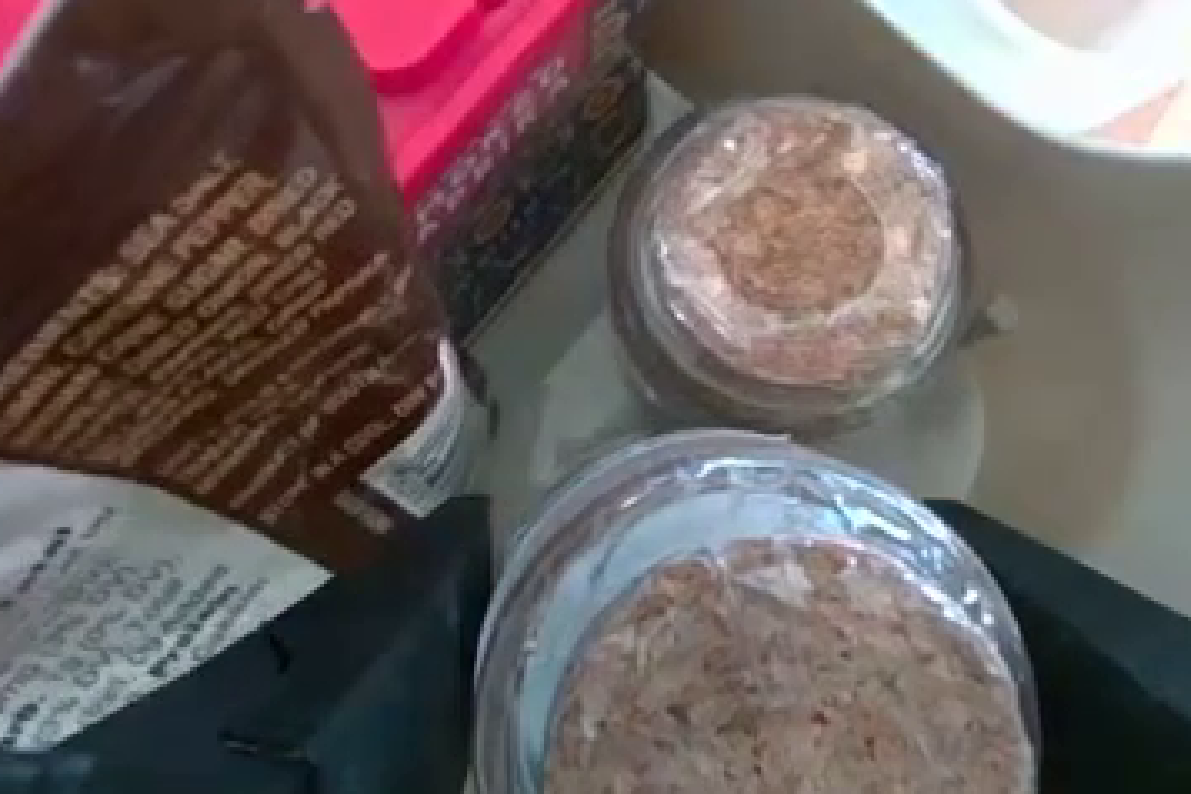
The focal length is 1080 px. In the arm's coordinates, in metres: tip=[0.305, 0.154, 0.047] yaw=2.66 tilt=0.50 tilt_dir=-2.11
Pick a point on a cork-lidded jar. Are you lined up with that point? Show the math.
Cork-lidded jar: at (765, 708)
Where the gripper would land: (699, 546)
Gap right in the picture ≈ -0.002 m
Gap up in the picture ≈ -0.008 m
Picture right, in the arm's axes = (cos(yaw), sin(yaw)) = (cos(2.66), sin(2.66)) = (-0.886, 0.463)
Picture up, in the arm's axes = (-sin(yaw), cos(yaw)) = (-0.463, -0.886)
Move = gap right * picture right + gap up * picture up = -0.002 * (-0.886, 0.463) + (-0.008) * (-0.463, -0.886) = (0.005, 0.006) m
Goal = tip + move = (0.305, 0.154) + (0.005, 0.006) = (0.310, 0.160) m
Distance to move = sqrt(0.005^2 + 0.006^2) = 0.008 m
Lined up (within 0.02 m)? 0.008 < 0.02, so yes
